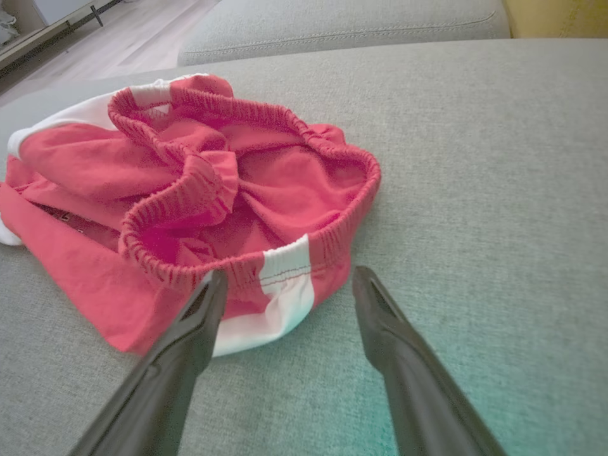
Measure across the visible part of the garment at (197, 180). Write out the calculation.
Physical span ≈ 14.3 cm
Endpoints: (89, 320), (258, 103)
Apparent span = √((258 − 89)² + (320 − 103)²) = 275 px
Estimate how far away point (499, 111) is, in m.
0.194
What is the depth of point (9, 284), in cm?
19.4
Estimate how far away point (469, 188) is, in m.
0.161
